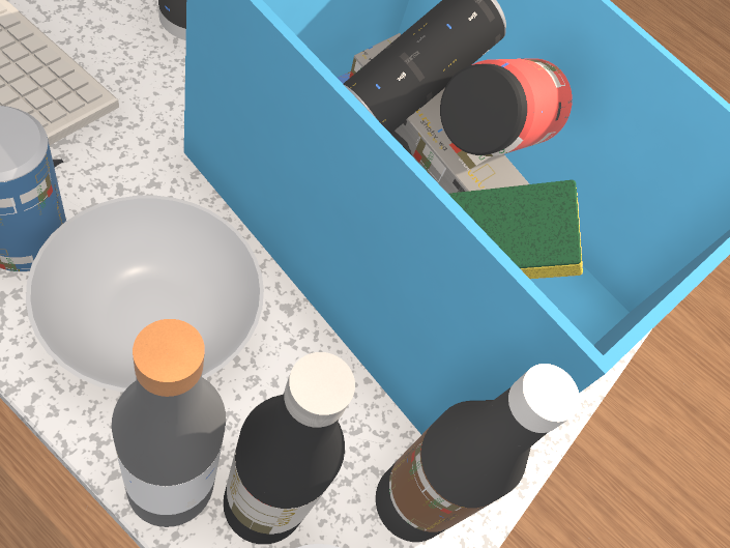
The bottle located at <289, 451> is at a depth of 13.6 inches.
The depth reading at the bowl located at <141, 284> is 22.1 inches.
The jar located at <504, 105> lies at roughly 19.3 inches from the camera.
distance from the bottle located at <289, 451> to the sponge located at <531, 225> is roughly 9.1 inches
